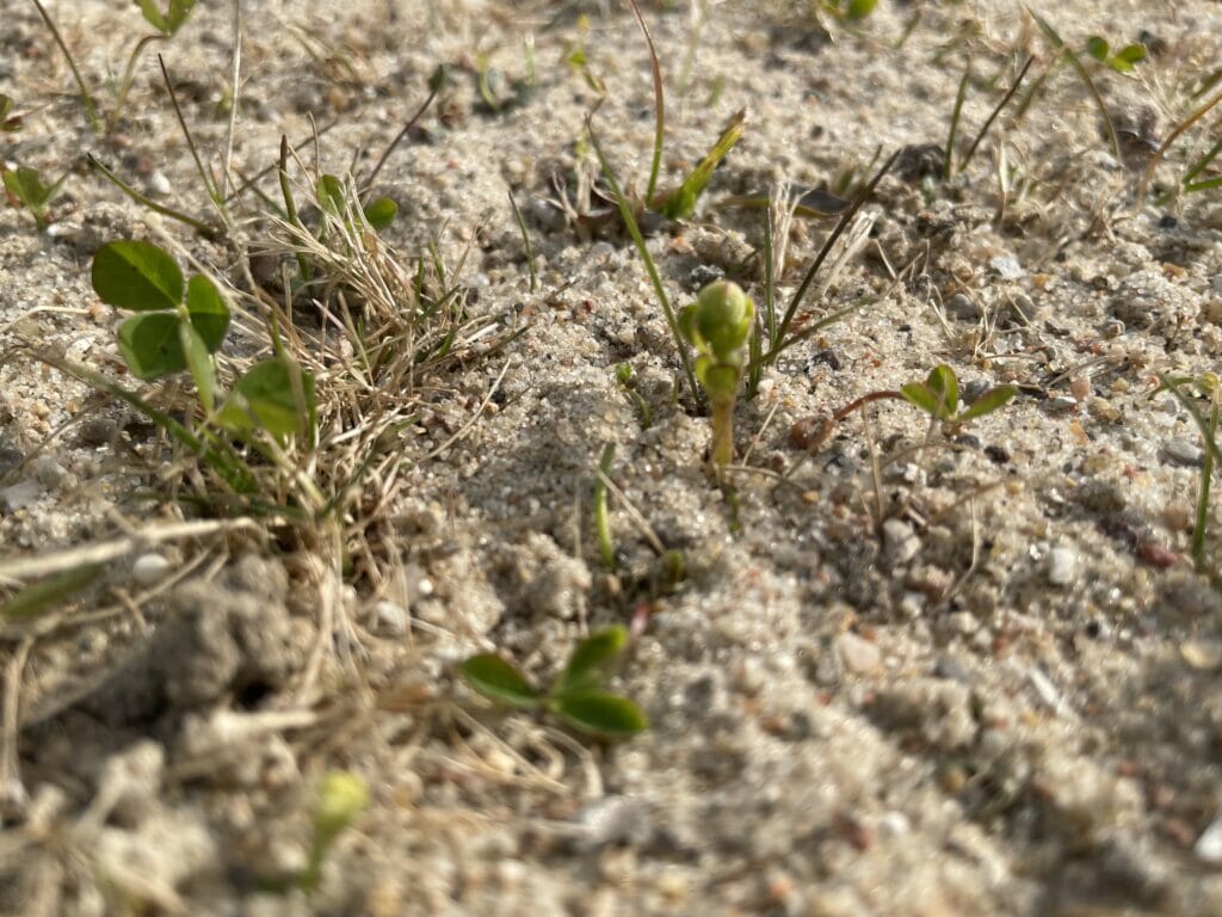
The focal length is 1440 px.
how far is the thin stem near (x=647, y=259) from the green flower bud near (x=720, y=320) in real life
0.018 m

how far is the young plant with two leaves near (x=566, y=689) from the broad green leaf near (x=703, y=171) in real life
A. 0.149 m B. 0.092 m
B.

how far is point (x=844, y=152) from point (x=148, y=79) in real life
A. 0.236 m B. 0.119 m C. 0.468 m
B.

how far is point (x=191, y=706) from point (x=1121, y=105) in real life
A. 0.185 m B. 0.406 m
A.

